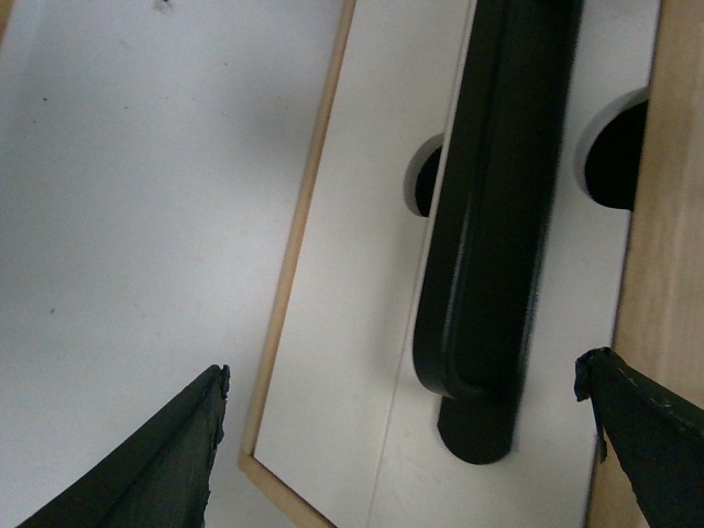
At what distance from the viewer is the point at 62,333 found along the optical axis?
20.8cm

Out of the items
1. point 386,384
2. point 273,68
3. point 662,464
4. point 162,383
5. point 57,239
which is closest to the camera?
point 662,464

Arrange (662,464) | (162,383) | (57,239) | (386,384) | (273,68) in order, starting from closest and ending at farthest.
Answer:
(662,464)
(386,384)
(57,239)
(162,383)
(273,68)

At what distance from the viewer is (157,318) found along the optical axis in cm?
23.4

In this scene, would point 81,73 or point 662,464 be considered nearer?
point 662,464

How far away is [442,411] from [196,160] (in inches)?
7.37

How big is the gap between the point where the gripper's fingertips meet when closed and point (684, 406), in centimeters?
5.6

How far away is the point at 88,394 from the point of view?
0.21m

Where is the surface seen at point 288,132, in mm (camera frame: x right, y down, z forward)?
(-41, -87, 278)

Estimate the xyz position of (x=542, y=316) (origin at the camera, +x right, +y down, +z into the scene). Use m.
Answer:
(0.060, 0.015, 0.137)

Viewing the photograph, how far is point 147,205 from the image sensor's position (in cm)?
22.9

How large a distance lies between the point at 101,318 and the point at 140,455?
172 mm

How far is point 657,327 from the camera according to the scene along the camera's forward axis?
11.6 centimetres

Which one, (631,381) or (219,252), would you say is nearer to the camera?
(631,381)

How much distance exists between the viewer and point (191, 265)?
24.4 centimetres

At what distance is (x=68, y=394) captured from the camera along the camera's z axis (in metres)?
0.21

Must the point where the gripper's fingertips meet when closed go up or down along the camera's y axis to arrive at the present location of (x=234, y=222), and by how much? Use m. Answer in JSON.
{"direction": "up", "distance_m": 0.050}

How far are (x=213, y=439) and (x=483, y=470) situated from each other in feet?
0.29

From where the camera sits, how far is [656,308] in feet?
0.38

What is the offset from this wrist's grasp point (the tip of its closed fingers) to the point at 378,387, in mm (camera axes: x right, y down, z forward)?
(3, 27, 82)

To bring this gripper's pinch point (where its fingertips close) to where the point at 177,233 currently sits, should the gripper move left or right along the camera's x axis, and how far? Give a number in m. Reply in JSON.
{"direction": "left", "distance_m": 0.103}

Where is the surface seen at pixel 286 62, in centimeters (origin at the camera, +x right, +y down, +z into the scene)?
(-4.1, -13.0, 27.4)

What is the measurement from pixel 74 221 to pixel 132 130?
0.179ft

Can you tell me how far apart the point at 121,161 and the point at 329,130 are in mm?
126

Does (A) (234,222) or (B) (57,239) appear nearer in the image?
(B) (57,239)

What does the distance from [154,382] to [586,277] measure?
211 mm

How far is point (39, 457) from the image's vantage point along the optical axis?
0.20 meters
